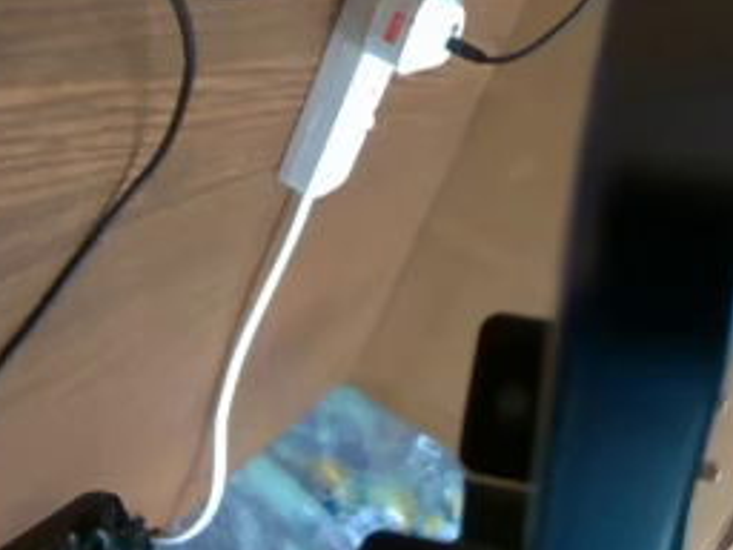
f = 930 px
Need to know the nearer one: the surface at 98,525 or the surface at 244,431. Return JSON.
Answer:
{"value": "surface at 98,525"}
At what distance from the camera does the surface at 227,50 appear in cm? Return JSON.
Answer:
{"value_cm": 44.9}
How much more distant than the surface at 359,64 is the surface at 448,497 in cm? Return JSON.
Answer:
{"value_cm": 54.8}
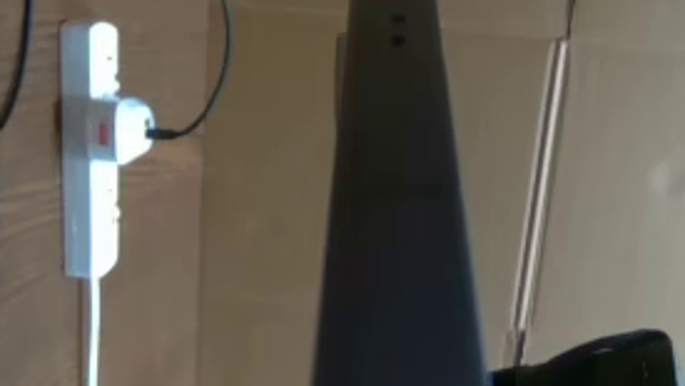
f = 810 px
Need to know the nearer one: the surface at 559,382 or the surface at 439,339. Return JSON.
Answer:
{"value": "surface at 439,339"}
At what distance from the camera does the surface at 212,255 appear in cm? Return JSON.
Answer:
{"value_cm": 110.4}
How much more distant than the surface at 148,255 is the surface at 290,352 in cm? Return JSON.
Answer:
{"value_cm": 22.7}
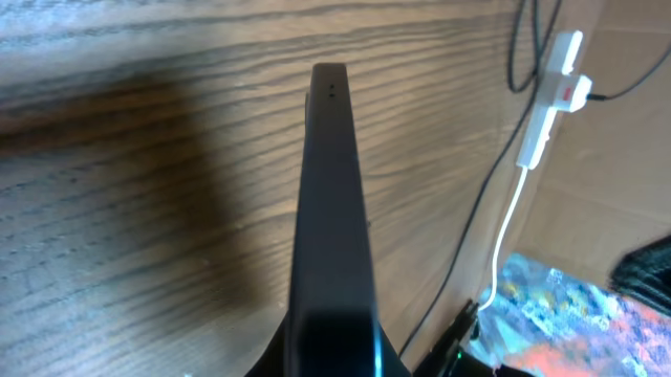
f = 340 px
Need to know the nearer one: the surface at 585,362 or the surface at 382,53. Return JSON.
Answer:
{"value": "surface at 382,53"}
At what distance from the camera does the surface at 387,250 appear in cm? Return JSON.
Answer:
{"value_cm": 27.5}
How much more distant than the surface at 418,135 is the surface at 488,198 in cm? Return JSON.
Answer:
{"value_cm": 24.1}
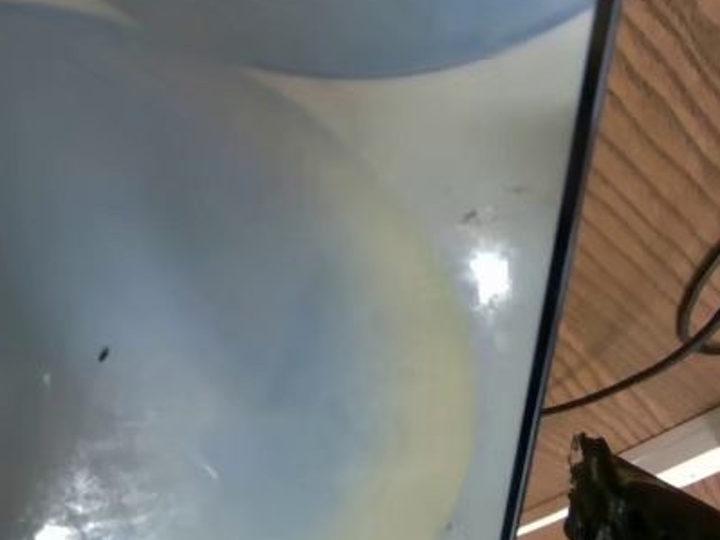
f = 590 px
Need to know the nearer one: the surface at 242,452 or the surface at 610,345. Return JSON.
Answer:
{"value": "surface at 242,452"}
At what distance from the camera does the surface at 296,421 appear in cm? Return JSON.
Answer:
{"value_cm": 7.6}
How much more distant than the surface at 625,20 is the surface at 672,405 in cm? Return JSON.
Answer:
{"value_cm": 23.5}
